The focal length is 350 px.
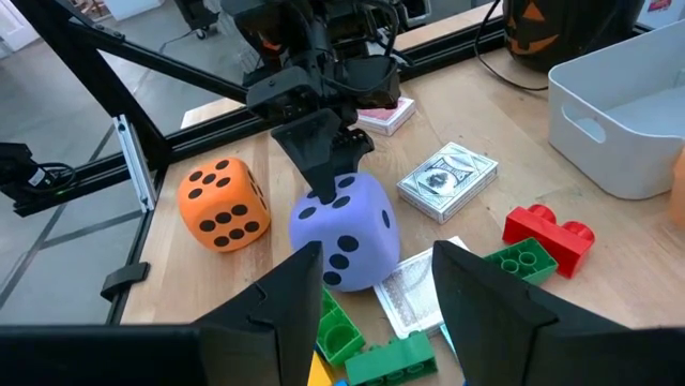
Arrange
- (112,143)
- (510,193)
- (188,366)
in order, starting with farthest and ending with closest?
1. (112,143)
2. (510,193)
3. (188,366)

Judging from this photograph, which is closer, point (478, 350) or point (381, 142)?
point (478, 350)

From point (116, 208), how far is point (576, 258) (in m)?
2.444

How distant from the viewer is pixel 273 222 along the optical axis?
0.425 meters

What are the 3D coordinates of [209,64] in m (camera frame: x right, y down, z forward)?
(-1.269, -1.221, 3.220)

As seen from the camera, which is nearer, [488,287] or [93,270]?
[488,287]

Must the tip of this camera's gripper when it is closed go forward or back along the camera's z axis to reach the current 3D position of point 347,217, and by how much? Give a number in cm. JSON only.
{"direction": "forward", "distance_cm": 16.7}

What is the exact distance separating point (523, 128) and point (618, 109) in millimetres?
101

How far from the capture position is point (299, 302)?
7.2 centimetres

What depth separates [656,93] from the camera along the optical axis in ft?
1.288

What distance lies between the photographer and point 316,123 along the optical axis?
0.976ft

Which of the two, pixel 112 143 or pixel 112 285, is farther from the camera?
pixel 112 143

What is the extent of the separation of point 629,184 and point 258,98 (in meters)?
0.333

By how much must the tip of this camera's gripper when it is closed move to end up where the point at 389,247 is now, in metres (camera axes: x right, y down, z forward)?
(0.028, 0.026, 0.187)

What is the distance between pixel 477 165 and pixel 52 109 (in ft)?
15.048

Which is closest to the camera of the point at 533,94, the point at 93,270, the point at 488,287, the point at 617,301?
the point at 488,287

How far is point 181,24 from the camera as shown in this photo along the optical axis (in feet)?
13.519

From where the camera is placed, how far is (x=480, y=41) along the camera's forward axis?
1.822ft

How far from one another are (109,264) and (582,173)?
207.8 centimetres

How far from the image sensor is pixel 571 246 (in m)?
0.268

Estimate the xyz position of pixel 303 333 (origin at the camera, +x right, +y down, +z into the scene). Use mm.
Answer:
(-9, 31, 77)

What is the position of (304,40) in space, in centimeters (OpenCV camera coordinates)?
(-3.7, -14.3, 31.8)

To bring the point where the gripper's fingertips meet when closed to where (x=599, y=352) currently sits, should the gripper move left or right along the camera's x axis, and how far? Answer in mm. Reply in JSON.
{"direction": "right", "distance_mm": 23}

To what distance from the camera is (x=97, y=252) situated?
1.863 metres

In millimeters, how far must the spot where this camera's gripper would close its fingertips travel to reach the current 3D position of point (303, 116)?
211

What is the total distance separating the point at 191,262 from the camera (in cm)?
41.8

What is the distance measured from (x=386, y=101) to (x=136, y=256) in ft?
1.237
